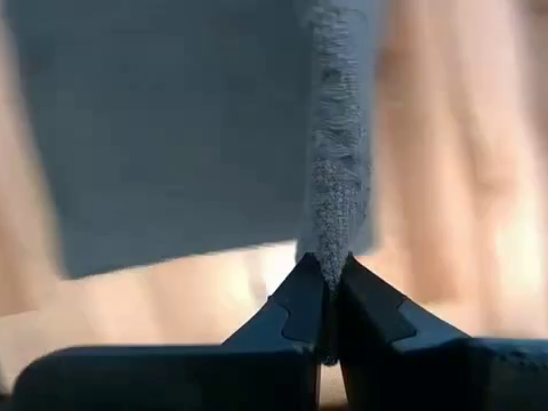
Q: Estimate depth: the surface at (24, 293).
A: Roughly 28 cm
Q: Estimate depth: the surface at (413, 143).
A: Roughly 22 cm
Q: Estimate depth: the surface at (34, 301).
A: Roughly 28 cm
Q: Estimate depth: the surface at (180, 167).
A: Roughly 24 cm
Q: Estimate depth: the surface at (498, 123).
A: Roughly 21 cm
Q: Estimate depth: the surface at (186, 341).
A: Roughly 26 cm
